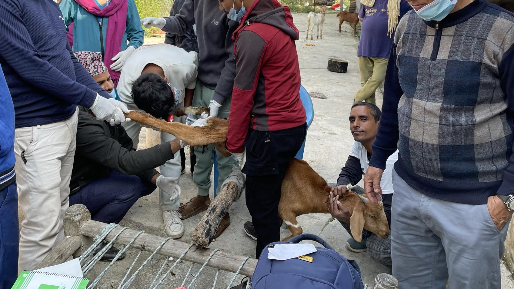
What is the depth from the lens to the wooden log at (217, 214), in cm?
215.2
